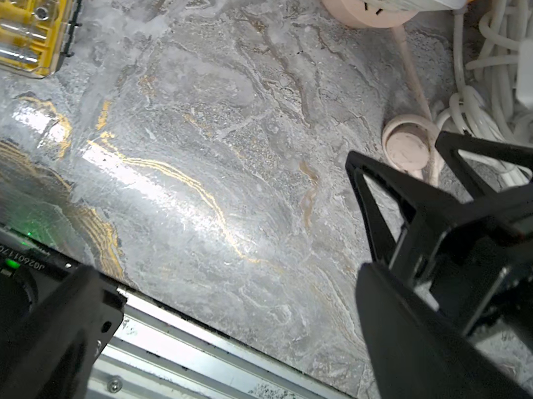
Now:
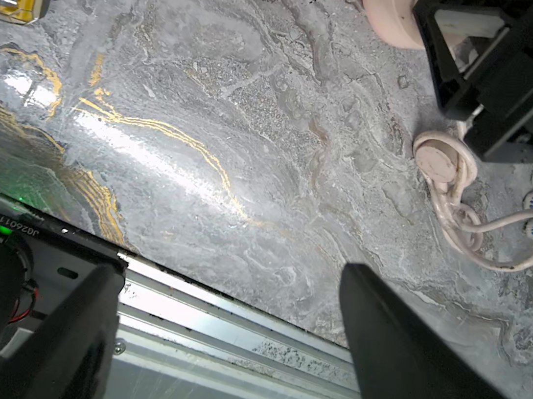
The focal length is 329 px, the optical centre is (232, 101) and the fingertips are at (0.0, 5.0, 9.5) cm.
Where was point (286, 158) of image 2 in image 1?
[279, 196]
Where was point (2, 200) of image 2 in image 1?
[12, 235]
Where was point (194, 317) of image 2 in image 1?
[191, 356]
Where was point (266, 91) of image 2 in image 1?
[259, 134]
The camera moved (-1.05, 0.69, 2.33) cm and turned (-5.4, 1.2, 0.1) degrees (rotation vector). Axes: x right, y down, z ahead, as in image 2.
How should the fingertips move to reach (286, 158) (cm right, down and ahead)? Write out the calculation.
Same point in image 1: (279, 196)
Lens distortion: small
With the camera's turn undone = (279, 196) rotated by (5.4, -1.2, -0.1) degrees = (271, 163)
Shift in x = 271 - 286 = -15 px
Pixels from centre = 271 - 232 = 39 px
Depth = (focal length · move right - pixels from centre · move ahead) / shift = (329 · (-1.05) - 39 · 2.33) / (-15) = (-345.45 - 90.87) / (-15) = -436.32 / (-15) = 29.1 cm
Right of the camera ≈ 4.8 cm
Down from the camera ≈ 4.7 cm
From the fingertips = (right, down, depth) - fingertips = (4.8, 4.7, 29.1) - (0.0, 5.0, 9.5) = (4.8, -0.3, 19.6) cm
Would the fingertips close on that exact spot? no
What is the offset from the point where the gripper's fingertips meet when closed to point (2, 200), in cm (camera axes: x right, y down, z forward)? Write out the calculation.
Same point in image 1: (12, 235)
Lens distortion: small
With the camera's turn undone = (12, 235) rotated by (5.4, -1.2, -0.1) degrees = (10, 202)
Shift in x = 10 - 2 = 8 px, too small to triangulate
Depth by eye ≈ 23.9 cm
Right of the camera ≈ -16.7 cm
Down from the camera ≈ 6.8 cm
From the fingertips = (right, down, depth) - fingertips = (-16.7, 6.8, 23.9) - (0.0, 5.0, 9.5) = (-16.7, 1.8, 14.4) cm
Would the fingertips close on that exact spot? no
